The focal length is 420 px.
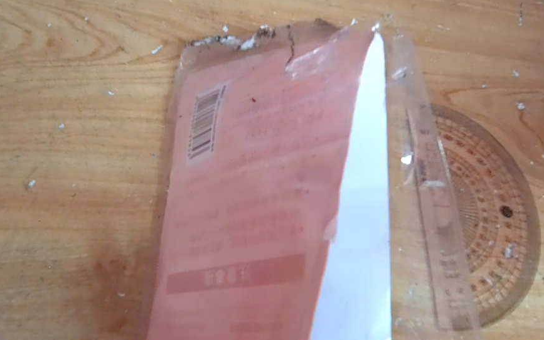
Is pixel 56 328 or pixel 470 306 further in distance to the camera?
pixel 470 306

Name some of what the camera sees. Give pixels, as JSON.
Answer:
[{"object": "brownish clear protractor", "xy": [488, 219]}]

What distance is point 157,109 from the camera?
0.175 meters

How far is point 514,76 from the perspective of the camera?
0.750ft

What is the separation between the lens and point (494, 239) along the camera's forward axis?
0.186 meters

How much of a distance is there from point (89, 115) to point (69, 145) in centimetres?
1.4

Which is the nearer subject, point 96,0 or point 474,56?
point 96,0

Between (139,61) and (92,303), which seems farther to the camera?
(139,61)

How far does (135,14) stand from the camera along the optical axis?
19.2cm

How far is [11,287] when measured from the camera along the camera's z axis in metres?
0.136

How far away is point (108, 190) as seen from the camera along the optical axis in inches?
6.19

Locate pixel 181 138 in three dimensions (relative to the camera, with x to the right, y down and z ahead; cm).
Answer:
(-3.6, -1.1, 16.7)

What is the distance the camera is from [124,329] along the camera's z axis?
5.45 inches

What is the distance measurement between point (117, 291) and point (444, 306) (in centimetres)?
12.7

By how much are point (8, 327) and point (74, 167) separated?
57 millimetres

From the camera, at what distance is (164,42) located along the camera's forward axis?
0.189 m

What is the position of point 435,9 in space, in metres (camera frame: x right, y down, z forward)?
(0.086, -0.078, 0.236)

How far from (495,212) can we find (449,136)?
38 mm
